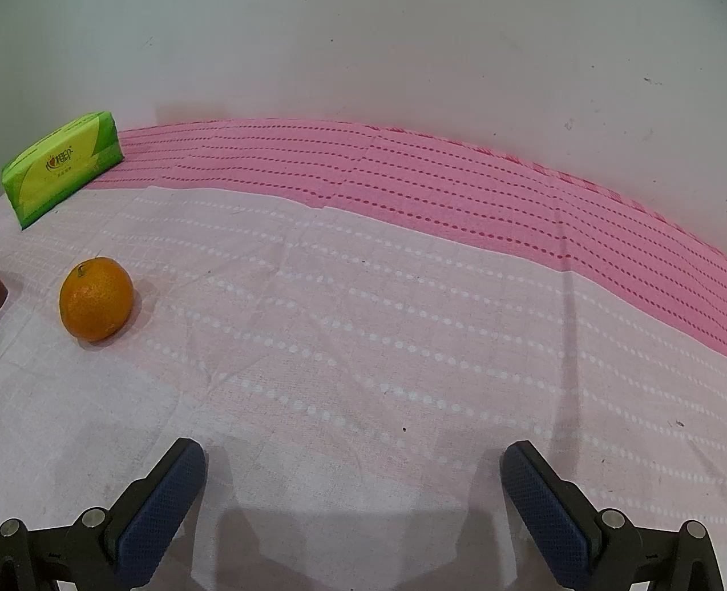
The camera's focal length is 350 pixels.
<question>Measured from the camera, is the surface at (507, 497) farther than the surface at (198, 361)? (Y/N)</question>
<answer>N</answer>
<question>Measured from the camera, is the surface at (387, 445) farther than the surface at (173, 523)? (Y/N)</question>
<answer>Y</answer>
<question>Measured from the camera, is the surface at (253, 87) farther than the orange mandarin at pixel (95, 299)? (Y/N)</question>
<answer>Y</answer>
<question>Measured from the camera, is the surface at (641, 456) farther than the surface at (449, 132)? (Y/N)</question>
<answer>N</answer>
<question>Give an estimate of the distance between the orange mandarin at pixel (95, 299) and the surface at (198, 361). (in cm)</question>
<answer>5.6 centimeters</answer>
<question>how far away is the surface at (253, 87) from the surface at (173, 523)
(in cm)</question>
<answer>36.7 centimeters</answer>
